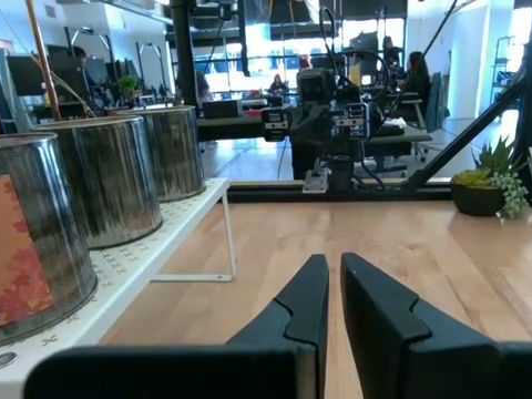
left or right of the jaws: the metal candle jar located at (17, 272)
left

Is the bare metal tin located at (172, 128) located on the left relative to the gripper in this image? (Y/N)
Y

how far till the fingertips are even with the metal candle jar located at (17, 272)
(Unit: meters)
0.042

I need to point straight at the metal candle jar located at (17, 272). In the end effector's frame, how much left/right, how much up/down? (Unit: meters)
left by 0.136, down by 0.028

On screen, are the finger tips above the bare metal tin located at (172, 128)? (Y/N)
N

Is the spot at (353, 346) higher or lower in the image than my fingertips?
lower

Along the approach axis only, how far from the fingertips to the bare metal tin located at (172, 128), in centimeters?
24.8

